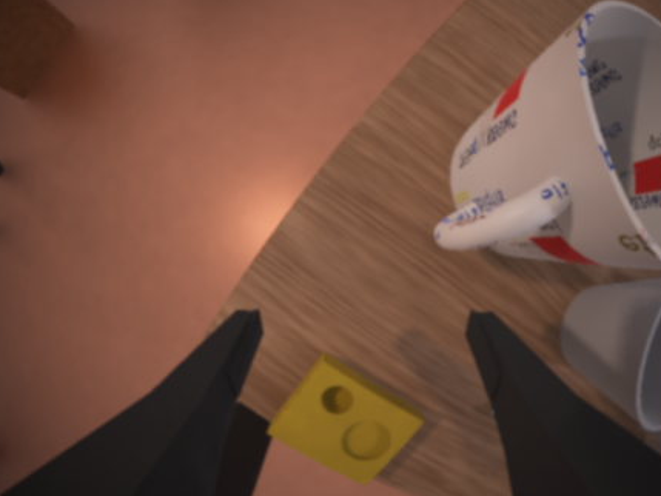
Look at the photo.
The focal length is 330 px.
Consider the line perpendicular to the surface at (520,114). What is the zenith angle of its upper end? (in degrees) ~89 degrees
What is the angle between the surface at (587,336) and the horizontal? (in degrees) ~81 degrees
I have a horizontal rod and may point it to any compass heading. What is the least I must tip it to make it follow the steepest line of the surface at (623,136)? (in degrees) ~89 degrees
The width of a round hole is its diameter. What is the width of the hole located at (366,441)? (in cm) ~3 cm
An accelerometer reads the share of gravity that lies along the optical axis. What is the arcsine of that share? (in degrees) ~88 degrees
